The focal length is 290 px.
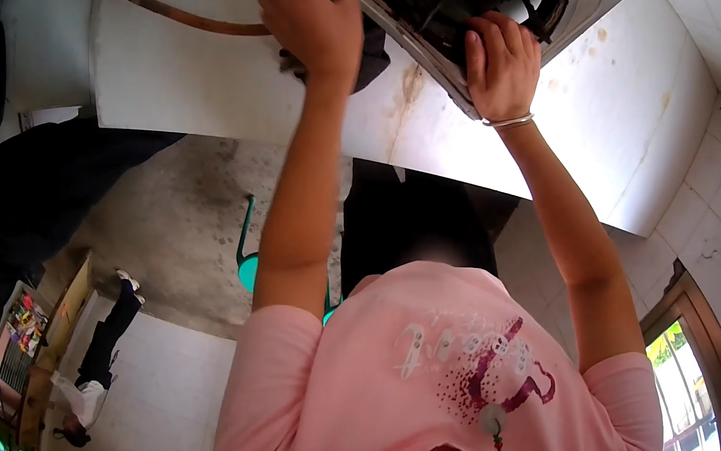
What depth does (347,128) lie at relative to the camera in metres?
0.422

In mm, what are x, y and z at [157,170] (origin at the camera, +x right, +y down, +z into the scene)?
(-1059, -281, 1204)

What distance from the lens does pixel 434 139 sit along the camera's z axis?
431 millimetres

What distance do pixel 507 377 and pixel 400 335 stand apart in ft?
0.307

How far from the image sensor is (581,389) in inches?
6.49

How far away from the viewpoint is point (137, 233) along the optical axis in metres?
1.809

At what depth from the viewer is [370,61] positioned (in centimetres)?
34.0

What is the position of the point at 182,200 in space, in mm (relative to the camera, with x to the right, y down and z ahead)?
(-1005, -135, 1397)

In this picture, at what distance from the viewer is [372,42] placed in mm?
323

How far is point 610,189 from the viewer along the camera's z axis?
47.9cm

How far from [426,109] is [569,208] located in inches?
10.15

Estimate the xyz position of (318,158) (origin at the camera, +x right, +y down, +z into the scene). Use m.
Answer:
(-0.038, -0.060, 0.255)

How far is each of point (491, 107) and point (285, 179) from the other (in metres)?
0.222

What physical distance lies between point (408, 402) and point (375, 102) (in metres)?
0.379

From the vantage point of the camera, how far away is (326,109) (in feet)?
0.782

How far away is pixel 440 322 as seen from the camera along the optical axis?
224 millimetres

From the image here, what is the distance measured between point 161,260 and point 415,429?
227.1 cm
